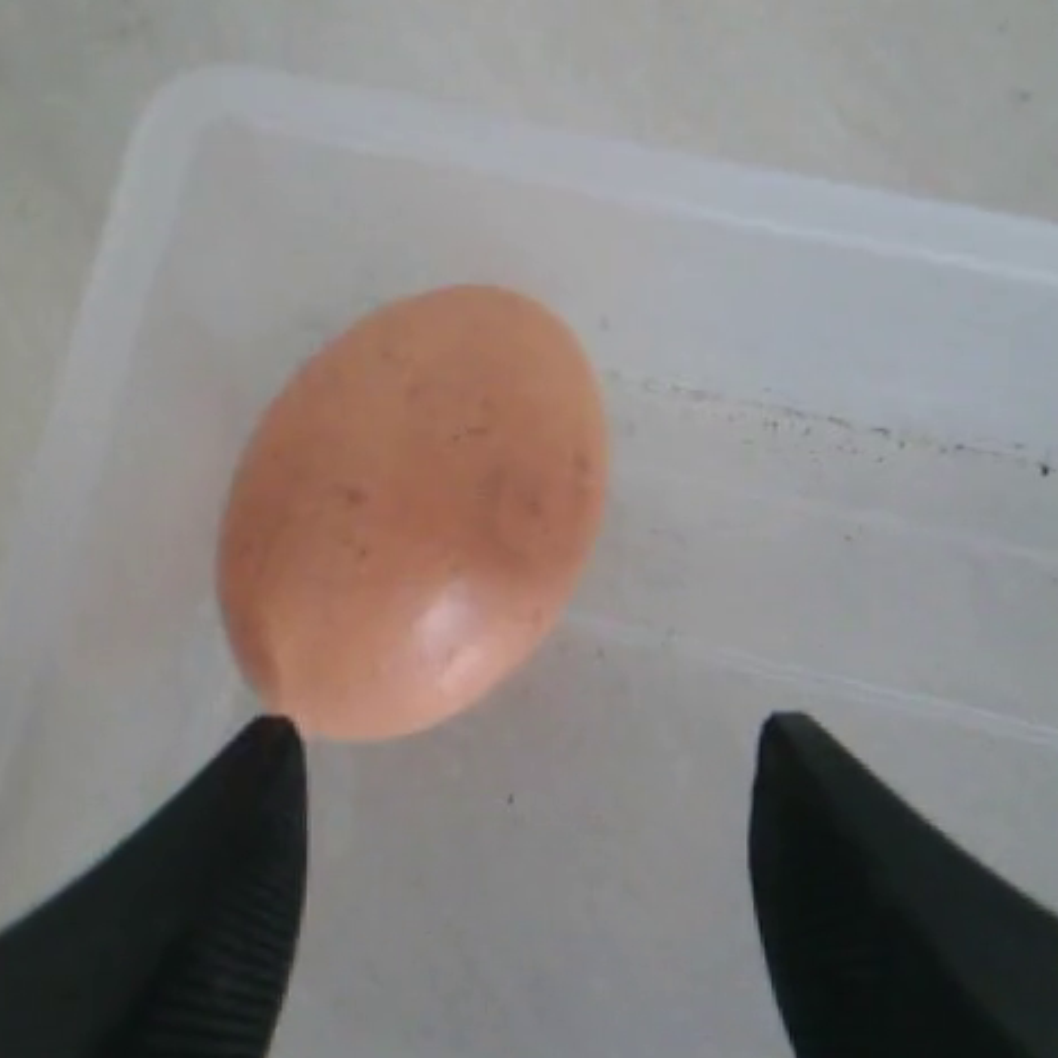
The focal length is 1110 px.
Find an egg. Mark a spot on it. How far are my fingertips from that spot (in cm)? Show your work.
Where the fingertips would meet: at (537, 789), depth ≈ 12.0 cm
Egg: at (418, 490), depth ≈ 12.0 cm
Forward = object depth − fingertip depth = 12.0 − 12.0 = 0.0 cm
Right of the fingertips ≈ -1.3 cm
Down from the fingertips ≈ -3.2 cm
Distance = √(forward² + right² + down²) = √(0.0² + (-1.3)² + (-3.2)²) = 3.5 cm
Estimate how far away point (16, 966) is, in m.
0.073
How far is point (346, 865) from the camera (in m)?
0.155
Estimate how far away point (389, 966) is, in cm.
15.3
